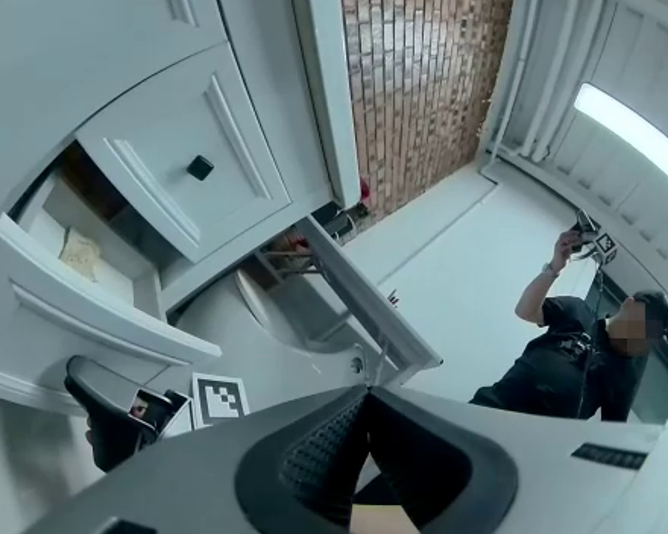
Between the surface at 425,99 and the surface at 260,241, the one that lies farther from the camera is the surface at 425,99.
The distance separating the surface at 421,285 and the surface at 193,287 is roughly 103.2 centimetres.
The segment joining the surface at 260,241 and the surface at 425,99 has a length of 111.9 centimetres.
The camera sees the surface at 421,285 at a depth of 115.0 centimetres.
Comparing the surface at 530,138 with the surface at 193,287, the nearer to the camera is the surface at 193,287.
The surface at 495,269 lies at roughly 109.7 centimetres from the camera.
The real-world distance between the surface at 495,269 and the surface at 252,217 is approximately 126.1 centimetres.
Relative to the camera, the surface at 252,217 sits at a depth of 42.1 centimetres.
